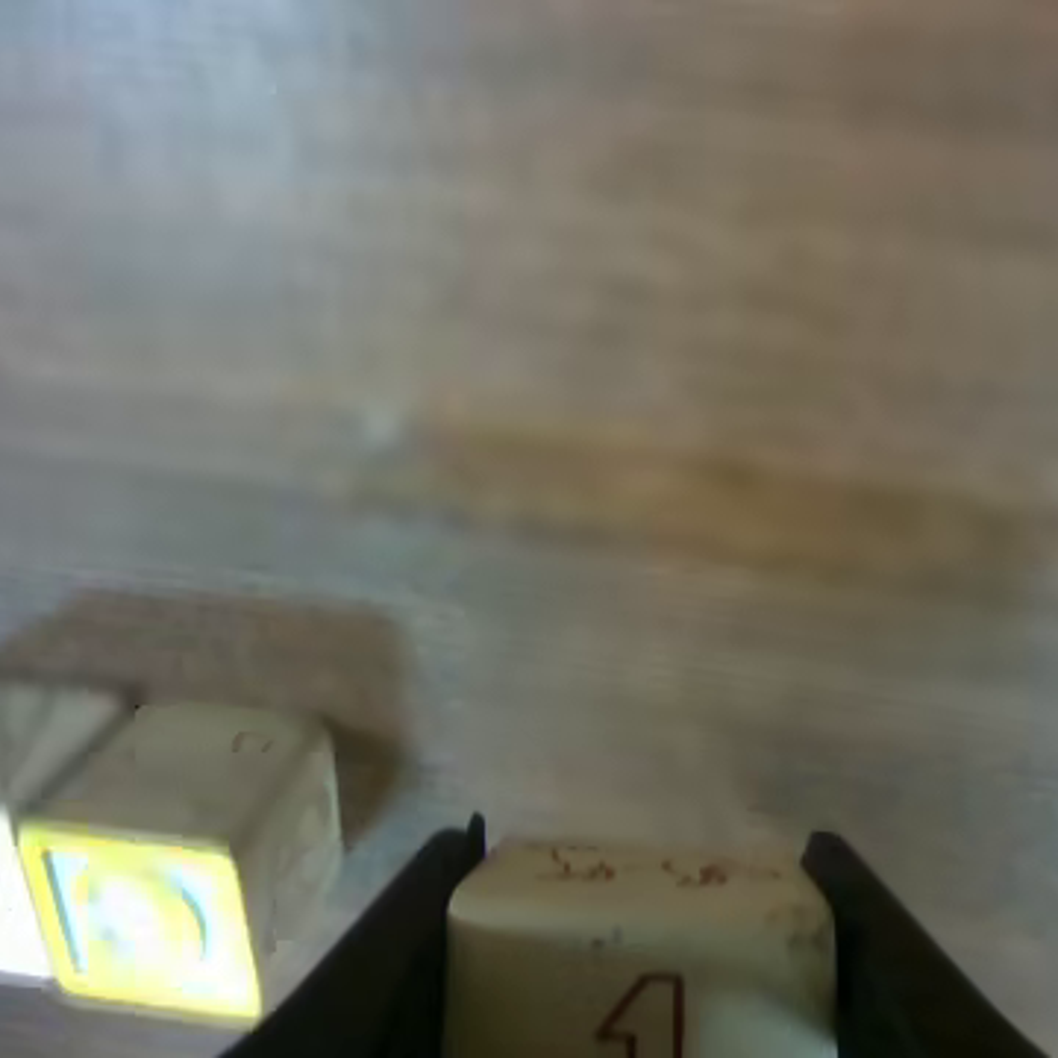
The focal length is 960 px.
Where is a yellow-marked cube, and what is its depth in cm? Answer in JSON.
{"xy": [177, 847], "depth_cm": 12.0}
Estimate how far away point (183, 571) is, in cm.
13.8
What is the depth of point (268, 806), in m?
0.128
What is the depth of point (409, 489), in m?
0.129
